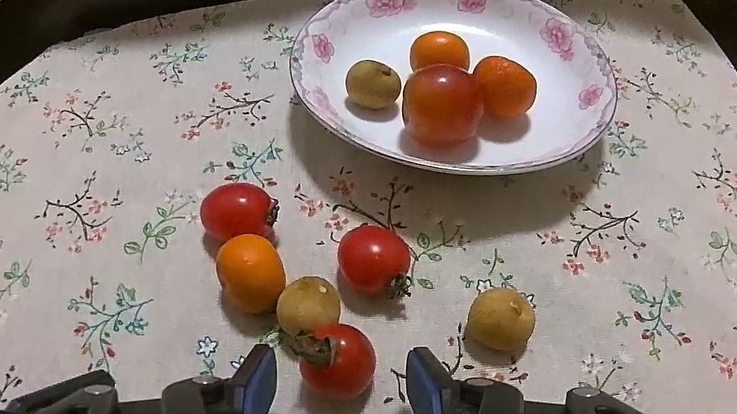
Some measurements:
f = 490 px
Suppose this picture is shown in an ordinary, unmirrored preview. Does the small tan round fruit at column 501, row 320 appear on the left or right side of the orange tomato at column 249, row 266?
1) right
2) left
1
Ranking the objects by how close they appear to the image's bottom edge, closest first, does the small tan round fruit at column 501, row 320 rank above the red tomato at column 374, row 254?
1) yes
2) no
1
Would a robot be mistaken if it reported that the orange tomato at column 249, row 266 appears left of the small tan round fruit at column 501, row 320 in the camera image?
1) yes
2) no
2
